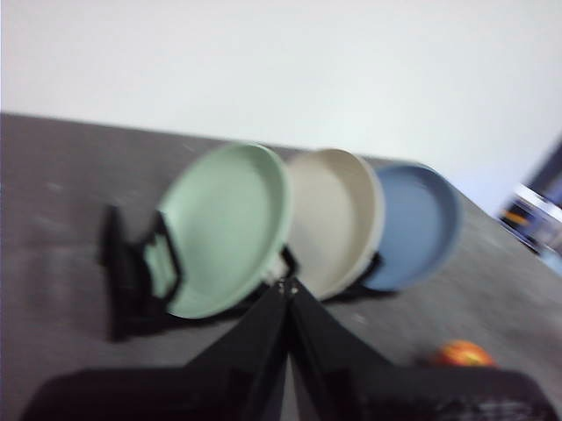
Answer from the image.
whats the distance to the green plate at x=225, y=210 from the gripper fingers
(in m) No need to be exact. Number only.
0.35

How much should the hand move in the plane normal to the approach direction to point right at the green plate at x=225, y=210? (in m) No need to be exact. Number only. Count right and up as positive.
(-0.07, -0.09)

